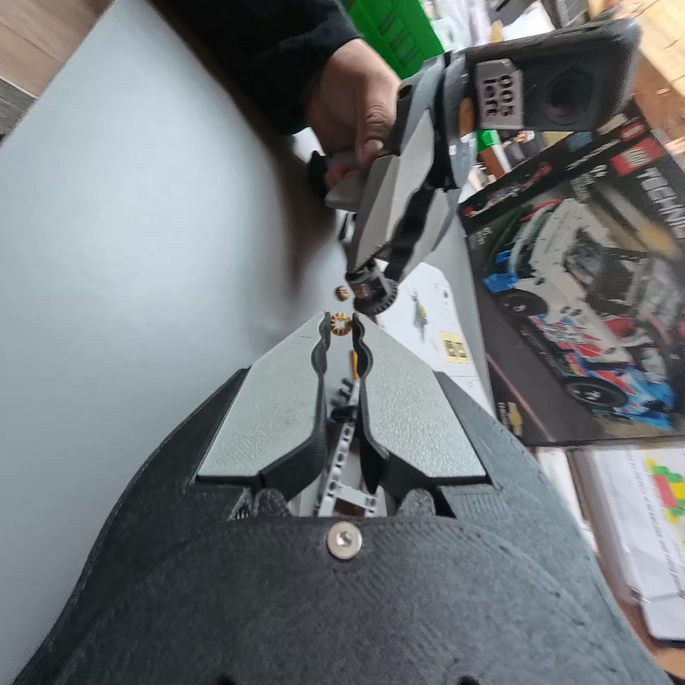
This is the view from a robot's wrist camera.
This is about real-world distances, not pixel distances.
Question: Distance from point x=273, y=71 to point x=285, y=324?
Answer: 19.1 cm.

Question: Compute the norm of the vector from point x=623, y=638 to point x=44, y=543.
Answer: 14.8 cm.

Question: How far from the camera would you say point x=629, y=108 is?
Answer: 40.0 cm.

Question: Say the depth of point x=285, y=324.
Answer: 18.8 cm.

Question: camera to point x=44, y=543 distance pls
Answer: 9.3 cm.

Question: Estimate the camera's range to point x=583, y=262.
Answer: 38.6 cm.

